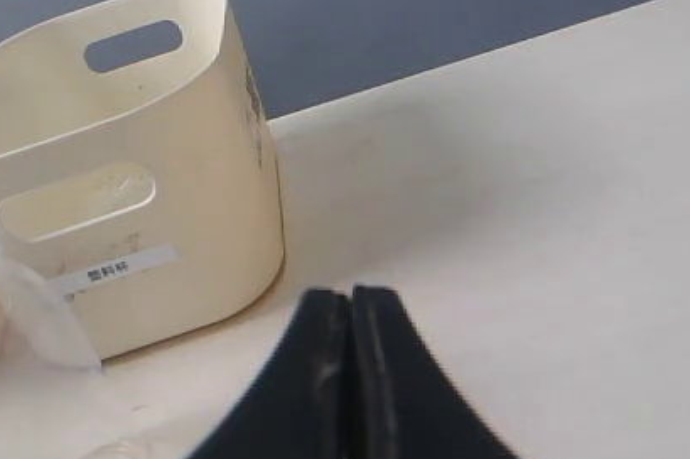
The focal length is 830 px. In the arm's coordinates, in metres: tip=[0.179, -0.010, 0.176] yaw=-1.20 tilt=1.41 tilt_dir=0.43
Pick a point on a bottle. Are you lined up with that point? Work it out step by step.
Bottle: pixel (5, 370)
Spot straight below the gripper: below the image
Gap right in the image ≈ -0.176 m
Gap up in the image ≈ 0.148 m
Image right, in the arm's axes = (cos(yaw), sin(yaw)) = (cos(-1.20), sin(-1.20)) = (0.362, -0.932)
Image up, in the arm's axes = (-sin(yaw), cos(yaw)) = (0.932, 0.362)
Move = gap right × image right + gap up × image up = -0.176 × (0.362, -0.932) + 0.148 × (0.932, 0.362) = (0.074, 0.218) m
New position = tip + move = (0.179, -0.010) + (0.074, 0.218) = (0.253, 0.208) m
Distance to move = √(0.074² + 0.218²) = 0.230 m
Lined up (within 0.02 m)? 0.230 ≥ 0.02, so no
